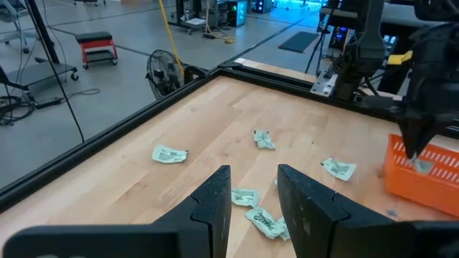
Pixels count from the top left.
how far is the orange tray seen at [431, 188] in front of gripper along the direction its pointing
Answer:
19 cm
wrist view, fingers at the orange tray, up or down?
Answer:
down
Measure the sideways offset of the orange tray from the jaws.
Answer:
28 cm to the right
